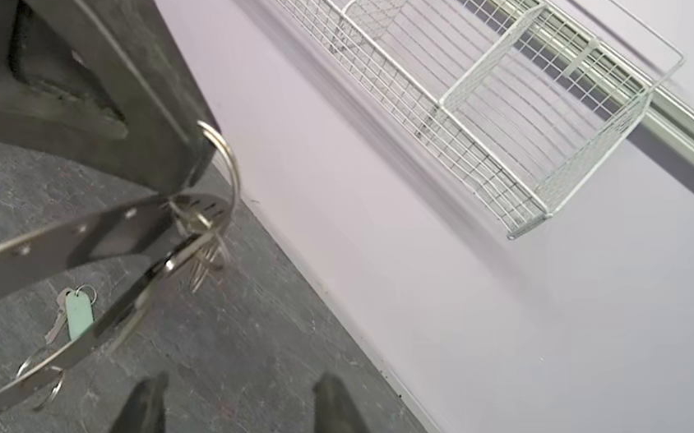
So how far away from us is the spot at pixel (624, 310) in this picture? In millimeters, please. A rough figure will do. Digits only.
Answer: 595
Could you estimate how far the spot at pixel (116, 398) is from the camera? In millimeters, please. A rough figure will do. Digits only.
Answer: 463
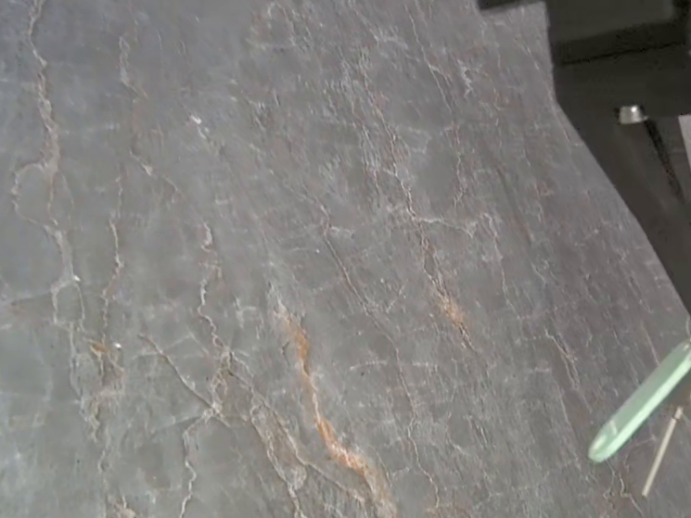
So how far away from us is the spot at pixel (431, 273) in this picture? In millimeters, please. A rough figure will do. Digits only.
Answer: 389
Could you estimate how far the spot at pixel (157, 447) is from the camera? In millimeters, please. A rough figure will do. Digits only.
Answer: 282
